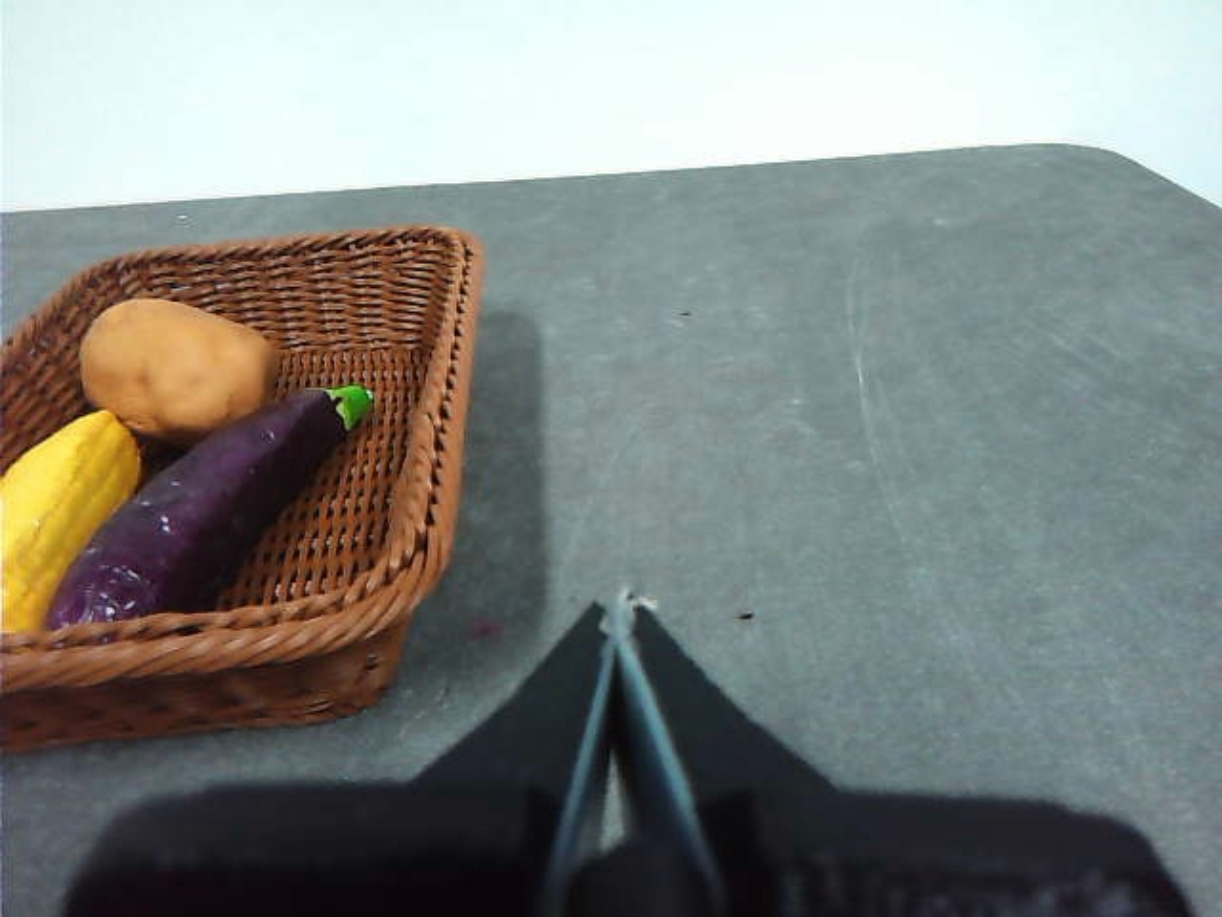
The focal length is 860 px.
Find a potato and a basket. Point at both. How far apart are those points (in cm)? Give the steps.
Potato: at (174, 367), depth ≈ 33.0 cm
Basket: at (445, 409), depth ≈ 29.7 cm
Offset across the image ≈ 11.1 cm
Depth offset = 33.0 - 29.7 = 3.3 cm
Total distance = √(offset across the image² + depth offset²) = √(11.1² + 3.3²) = 11.6 cm
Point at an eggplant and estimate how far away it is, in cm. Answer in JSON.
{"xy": [189, 514], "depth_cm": 27.5}
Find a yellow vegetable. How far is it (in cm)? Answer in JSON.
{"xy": [56, 514], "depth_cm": 28.0}
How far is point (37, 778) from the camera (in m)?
0.254
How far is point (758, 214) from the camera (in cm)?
63.0
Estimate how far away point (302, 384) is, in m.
0.421
